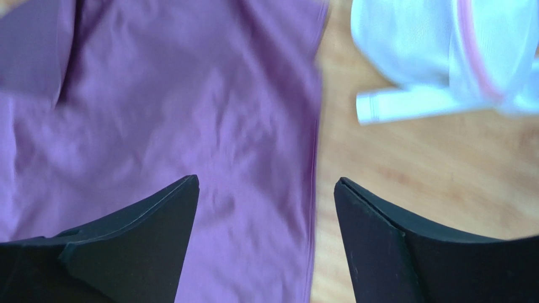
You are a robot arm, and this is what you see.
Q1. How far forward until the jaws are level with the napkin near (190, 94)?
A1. 17.0 cm

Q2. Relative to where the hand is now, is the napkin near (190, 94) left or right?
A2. left

